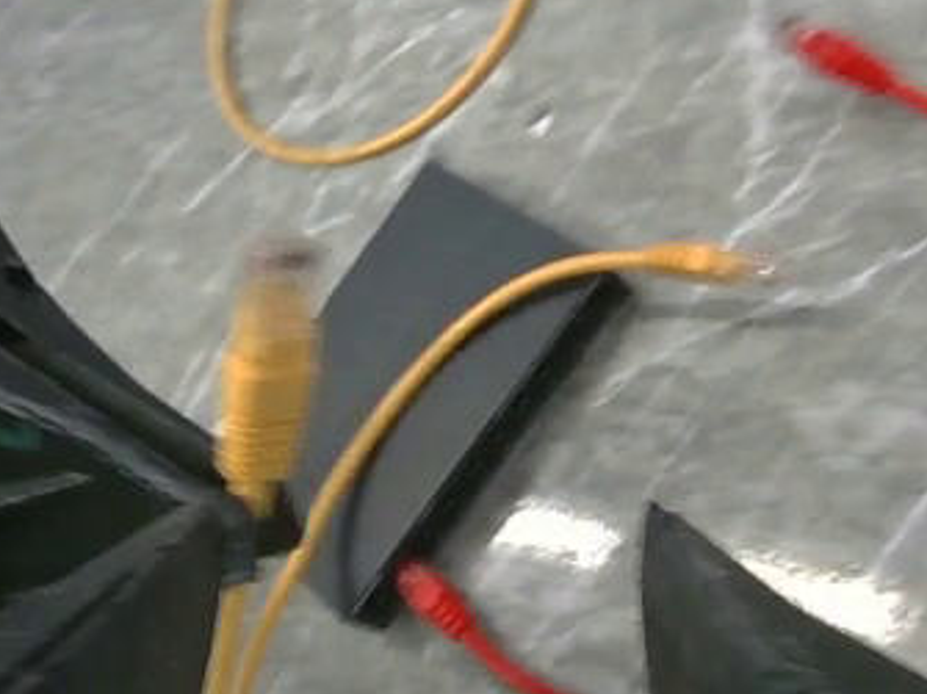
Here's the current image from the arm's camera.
- range to the red plug located at column 834, row 53 from gripper tips: 28.5 cm
